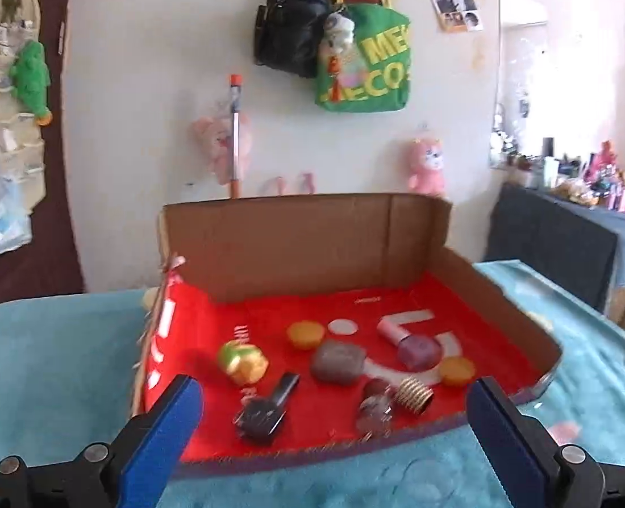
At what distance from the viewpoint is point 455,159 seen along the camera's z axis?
1336mm

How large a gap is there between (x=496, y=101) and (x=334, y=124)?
0.73 meters

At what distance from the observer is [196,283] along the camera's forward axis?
42.3cm

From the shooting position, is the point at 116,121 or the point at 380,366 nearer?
the point at 380,366

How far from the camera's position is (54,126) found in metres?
0.98

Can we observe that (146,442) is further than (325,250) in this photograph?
No

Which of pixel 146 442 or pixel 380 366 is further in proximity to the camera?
pixel 380 366

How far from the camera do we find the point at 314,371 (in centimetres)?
31.1

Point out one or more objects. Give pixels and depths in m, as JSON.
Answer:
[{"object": "black bottle", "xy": [270, 409], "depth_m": 0.258}, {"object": "desk", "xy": [51, 352], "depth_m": 0.328}, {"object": "pink nail polish bottle", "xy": [407, 344], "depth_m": 0.342}, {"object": "cardboard tray", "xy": [301, 238], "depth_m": 0.435}, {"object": "grey compact", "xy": [338, 363], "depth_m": 0.311}, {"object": "gold ribbed cap", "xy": [415, 393], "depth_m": 0.273}]

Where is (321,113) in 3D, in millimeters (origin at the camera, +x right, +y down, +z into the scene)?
(27, -509, 1198)

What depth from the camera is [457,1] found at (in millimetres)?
1065

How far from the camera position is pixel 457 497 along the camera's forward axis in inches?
7.71

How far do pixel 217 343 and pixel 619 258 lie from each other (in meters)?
1.17

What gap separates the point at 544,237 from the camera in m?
1.14

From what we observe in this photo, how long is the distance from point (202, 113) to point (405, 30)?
759mm

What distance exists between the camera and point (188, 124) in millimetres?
1147

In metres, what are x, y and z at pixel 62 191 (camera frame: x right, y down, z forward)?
(-0.971, -0.263, 1.097)

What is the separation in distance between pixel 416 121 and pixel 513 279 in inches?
35.61
